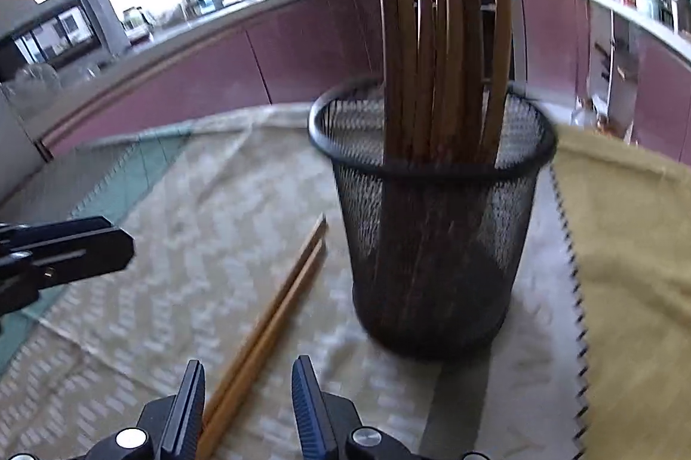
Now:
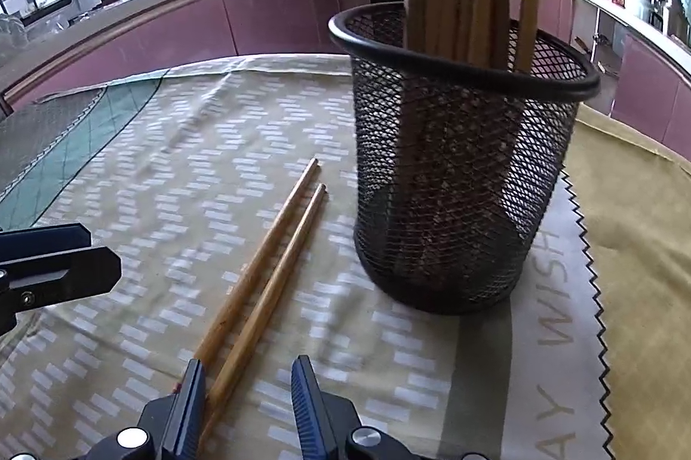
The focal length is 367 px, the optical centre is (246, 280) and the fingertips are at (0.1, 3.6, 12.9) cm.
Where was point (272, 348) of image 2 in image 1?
[275, 390]
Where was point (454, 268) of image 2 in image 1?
[429, 323]
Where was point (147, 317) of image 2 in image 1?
[175, 362]
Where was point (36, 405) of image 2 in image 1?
[81, 434]
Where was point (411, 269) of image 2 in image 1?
[394, 324]
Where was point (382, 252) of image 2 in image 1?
[370, 308]
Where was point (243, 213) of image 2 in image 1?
[259, 270]
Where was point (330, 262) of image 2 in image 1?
[329, 315]
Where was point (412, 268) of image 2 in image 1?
[394, 323]
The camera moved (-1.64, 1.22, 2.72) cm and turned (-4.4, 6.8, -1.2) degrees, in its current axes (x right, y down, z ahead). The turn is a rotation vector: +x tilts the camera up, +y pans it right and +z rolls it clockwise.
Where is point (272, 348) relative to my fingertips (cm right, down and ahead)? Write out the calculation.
Match in image 1: (275, 390)
Lens distortion: small
Corrected for the turn = (275, 390) rotated by (4.4, -6.8, 1.2) degrees = (229, 360)
Disparity in x = 229 - 272 = -43 px
Pixels from centre = 229 - 246 = -17 px
Depth = (focal length * move right - pixels from centre * move ahead) / disparity = (367 * (-1.64) - (-17) * 2.72) / (-43) = (-601.88 - (-46.24)) / (-43) = -555.64 / (-43) = 12.9 cm
Right of the camera = (x - centre x) * depth / focal length = (272 - 246) * 12.9 / 367 = 0.9 cm
Down from the camera = (y - centre y) * depth / focal length = (348 - 280) * 12.9 / 367 = 2.4 cm
Offset = (right, down, depth) - fingertips = (0.9, 2.4, 12.9) - (0.1, 3.6, 12.9) = (0.8, -1.2, 0.0) cm
Would closing now pinch that exact spot? maybe
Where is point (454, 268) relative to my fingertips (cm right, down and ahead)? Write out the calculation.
Match in image 1: (429, 323)
Lens distortion: too large to triangulate
Depth ≈ 11.1 cm
Right of the camera ≈ 7.1 cm
Down from the camera ≈ -0.4 cm
Offset = (right, down, depth) - fingertips = (7.1, -0.4, 11.1) - (0.1, 3.6, 12.9) = (7.0, -4.0, -1.8) cm
Would closing now pinch that exact spot? no
